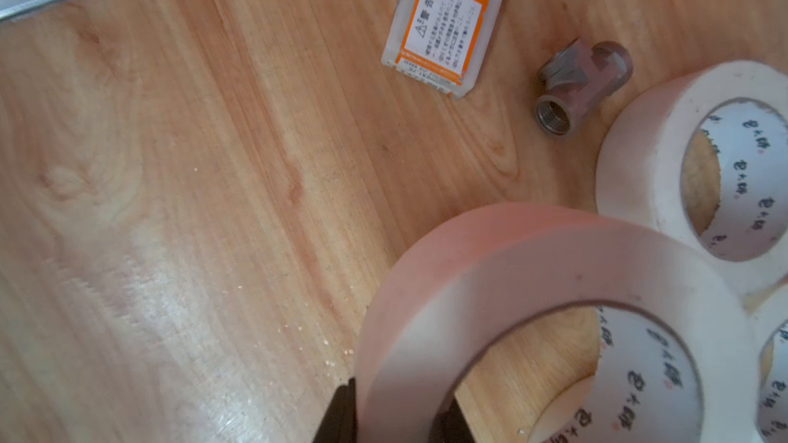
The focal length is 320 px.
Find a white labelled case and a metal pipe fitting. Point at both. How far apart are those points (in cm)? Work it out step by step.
White labelled case: pixel (442, 20), depth ≈ 15.3 cm
Metal pipe fitting: pixel (578, 81), depth ≈ 16.3 cm
Gap across the image ≈ 7.6 cm
Depth gap = 16.3 − 15.3 = 1.0 cm
Distance = √(gap across the image² + depth gap²) = √(7.6² + 1.0²) = 7.7 cm
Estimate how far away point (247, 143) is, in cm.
15.7
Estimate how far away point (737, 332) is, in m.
0.09
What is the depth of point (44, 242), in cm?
14.4
